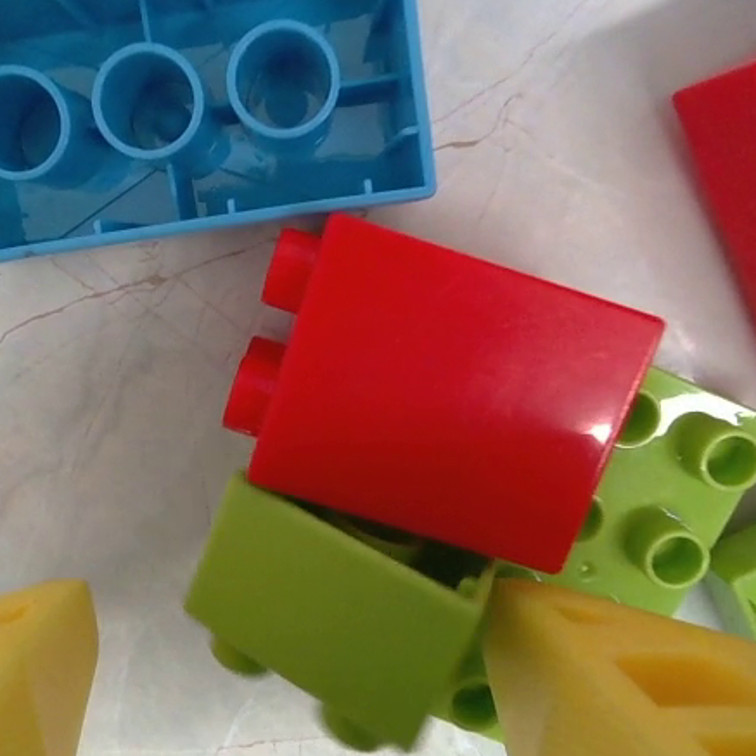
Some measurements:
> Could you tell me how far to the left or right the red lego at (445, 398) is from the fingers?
1.7 centimeters to the right
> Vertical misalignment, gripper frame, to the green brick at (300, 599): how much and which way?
1.3 centimeters up
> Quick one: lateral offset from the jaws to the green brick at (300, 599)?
0.1 centimeters to the right
